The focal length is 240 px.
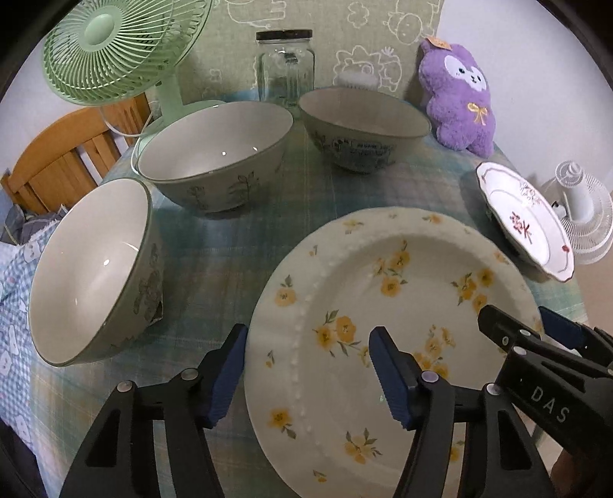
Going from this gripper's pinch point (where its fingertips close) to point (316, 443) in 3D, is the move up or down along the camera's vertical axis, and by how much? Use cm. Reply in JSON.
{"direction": "down", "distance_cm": 4.4}

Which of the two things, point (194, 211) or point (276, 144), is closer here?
point (276, 144)

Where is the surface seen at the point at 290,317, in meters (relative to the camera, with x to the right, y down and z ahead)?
(-0.009, 0.025, 0.116)

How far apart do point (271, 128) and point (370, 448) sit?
0.231 m

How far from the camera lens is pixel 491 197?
0.209m

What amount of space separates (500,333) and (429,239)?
8.2 centimetres

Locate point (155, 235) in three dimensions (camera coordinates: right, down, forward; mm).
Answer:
(-80, -16, 104)

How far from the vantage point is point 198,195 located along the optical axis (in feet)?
0.439

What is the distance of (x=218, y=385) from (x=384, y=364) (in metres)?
0.066

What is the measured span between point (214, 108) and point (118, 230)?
141 mm

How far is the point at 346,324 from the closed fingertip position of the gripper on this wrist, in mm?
23

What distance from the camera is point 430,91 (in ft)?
0.845

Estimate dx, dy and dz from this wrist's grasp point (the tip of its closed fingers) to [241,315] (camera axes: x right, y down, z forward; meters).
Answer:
(-0.044, -0.003, 0.017)

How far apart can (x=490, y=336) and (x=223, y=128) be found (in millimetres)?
261

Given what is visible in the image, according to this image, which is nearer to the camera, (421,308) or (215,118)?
(421,308)

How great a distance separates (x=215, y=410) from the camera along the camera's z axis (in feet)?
0.206

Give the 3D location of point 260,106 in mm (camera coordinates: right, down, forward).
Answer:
(-44, -144, 172)

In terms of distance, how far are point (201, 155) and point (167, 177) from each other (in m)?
0.043

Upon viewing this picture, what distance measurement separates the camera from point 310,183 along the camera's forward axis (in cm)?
21.3

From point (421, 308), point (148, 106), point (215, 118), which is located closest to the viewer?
point (421, 308)

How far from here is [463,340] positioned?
0.430 feet

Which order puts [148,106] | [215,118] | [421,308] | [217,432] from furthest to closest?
[148,106] > [215,118] > [421,308] > [217,432]

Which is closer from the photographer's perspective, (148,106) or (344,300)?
(344,300)

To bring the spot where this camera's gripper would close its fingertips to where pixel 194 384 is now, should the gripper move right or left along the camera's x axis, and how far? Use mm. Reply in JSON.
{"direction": "left", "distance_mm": 39}

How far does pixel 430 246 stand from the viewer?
150 millimetres

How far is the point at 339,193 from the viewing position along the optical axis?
0.208 m

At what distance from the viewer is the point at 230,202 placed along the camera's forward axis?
154 millimetres
